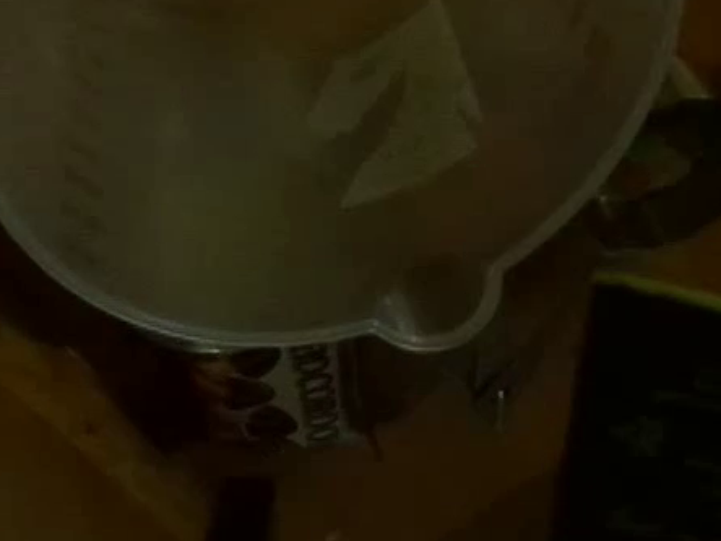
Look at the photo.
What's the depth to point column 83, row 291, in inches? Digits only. 9.4
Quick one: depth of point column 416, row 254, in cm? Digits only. 27.6
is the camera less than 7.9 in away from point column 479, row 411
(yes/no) No.
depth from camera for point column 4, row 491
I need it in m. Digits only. 0.343
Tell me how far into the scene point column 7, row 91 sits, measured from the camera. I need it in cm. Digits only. 22.4
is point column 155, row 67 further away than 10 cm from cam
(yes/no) Yes.
